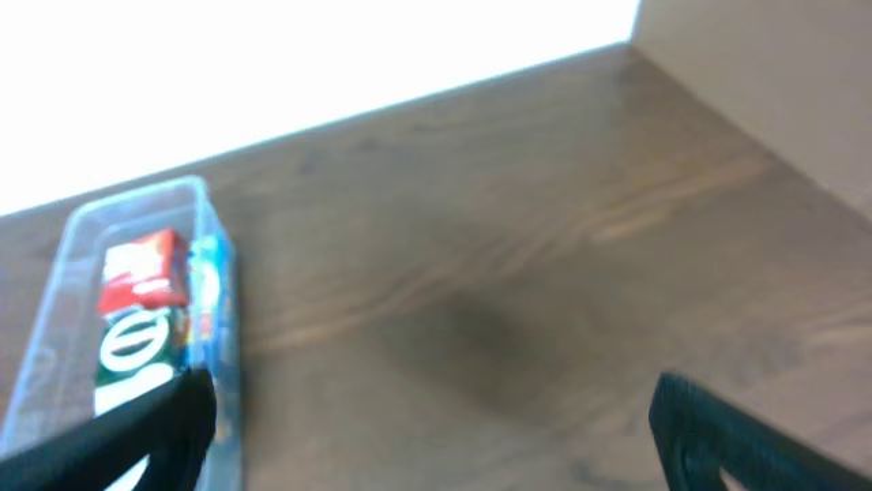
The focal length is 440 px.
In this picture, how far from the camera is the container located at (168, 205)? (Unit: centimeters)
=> 44.6
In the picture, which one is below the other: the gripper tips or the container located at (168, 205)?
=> the gripper tips
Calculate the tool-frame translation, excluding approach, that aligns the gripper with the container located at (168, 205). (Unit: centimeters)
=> left: 27.0; down: 7.9
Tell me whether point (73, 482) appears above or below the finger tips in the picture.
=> below
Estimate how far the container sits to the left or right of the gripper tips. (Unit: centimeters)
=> left: 27.0
